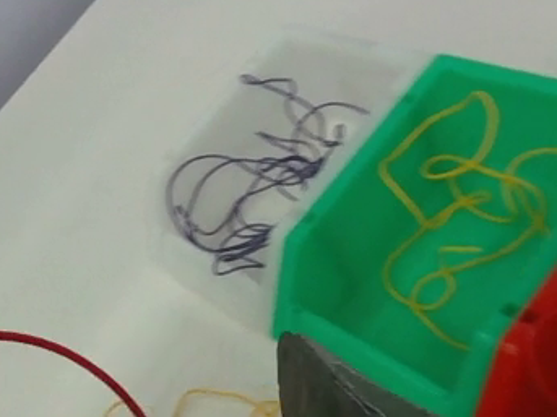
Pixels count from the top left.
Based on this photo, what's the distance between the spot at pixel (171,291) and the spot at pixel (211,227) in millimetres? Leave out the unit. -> 54
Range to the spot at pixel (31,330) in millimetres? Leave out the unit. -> 520
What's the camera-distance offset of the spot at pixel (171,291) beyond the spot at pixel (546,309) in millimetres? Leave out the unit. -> 183
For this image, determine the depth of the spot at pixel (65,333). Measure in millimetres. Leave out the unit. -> 505
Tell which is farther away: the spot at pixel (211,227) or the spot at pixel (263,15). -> spot at pixel (263,15)
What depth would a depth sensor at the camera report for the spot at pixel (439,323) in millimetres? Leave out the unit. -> 407
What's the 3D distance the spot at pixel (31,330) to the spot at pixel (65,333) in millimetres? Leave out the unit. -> 36
